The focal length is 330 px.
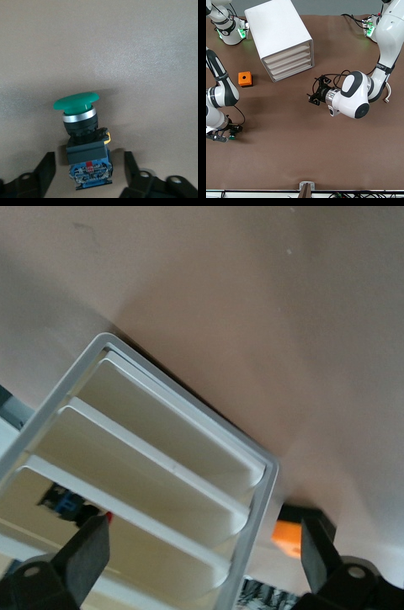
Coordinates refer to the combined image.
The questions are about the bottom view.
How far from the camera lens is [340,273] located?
20.9cm

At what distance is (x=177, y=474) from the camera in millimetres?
369

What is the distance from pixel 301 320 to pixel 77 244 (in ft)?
0.68

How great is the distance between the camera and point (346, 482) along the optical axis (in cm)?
41.1

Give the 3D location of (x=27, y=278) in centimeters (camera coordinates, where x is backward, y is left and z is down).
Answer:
(-36.7, 18.8, -14.0)

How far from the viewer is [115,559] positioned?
36.8 centimetres

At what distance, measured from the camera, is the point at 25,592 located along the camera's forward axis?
0.10 m

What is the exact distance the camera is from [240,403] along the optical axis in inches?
14.87

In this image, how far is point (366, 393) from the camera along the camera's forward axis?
27.9 centimetres

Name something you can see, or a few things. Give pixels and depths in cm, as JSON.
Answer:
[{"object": "drawer", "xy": [172, 420], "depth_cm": 41.6}, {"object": "orange cube", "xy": [288, 536], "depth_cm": 51.8}]

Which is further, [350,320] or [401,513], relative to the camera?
[401,513]

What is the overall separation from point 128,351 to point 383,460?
30.6cm

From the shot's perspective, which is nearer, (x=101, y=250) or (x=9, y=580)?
(x=9, y=580)

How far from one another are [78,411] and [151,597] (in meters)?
0.20

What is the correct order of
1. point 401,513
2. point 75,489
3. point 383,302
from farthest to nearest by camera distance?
point 401,513 > point 75,489 > point 383,302

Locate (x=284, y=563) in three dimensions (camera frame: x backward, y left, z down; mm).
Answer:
(-895, -233, 438)

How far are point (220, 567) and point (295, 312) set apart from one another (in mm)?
289

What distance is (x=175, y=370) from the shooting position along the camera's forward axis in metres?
0.38
